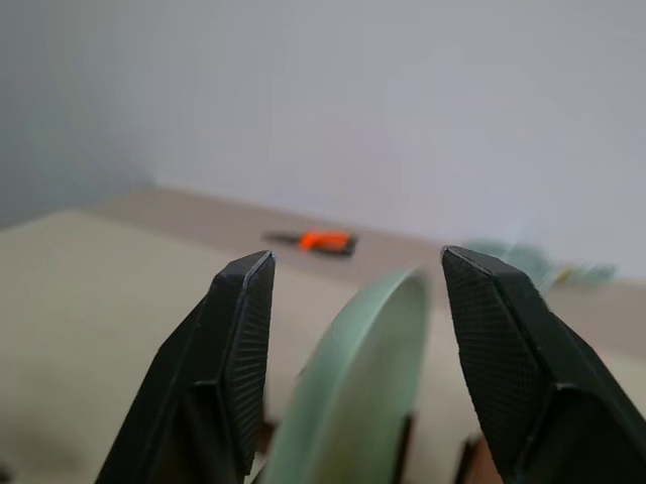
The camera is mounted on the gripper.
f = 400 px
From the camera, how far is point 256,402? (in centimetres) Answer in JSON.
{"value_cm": 7.5}
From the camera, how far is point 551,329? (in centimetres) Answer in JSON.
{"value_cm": 6.4}
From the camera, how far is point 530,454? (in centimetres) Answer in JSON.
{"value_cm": 6.3}
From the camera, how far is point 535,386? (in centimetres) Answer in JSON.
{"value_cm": 6.0}
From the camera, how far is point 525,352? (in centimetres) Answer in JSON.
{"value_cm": 6.2}
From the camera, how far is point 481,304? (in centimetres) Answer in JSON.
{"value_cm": 7.7}
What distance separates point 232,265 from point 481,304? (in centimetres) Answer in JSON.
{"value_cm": 5.1}
